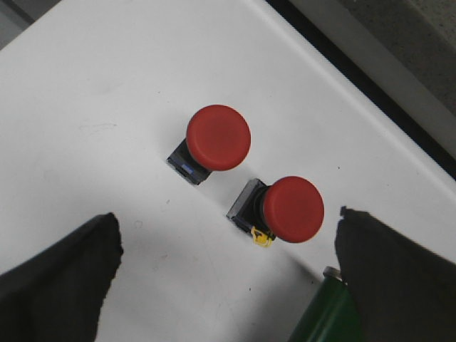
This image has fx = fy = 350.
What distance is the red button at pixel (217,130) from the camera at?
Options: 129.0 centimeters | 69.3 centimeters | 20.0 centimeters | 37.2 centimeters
20.0 centimeters

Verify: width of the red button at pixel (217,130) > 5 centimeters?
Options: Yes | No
No

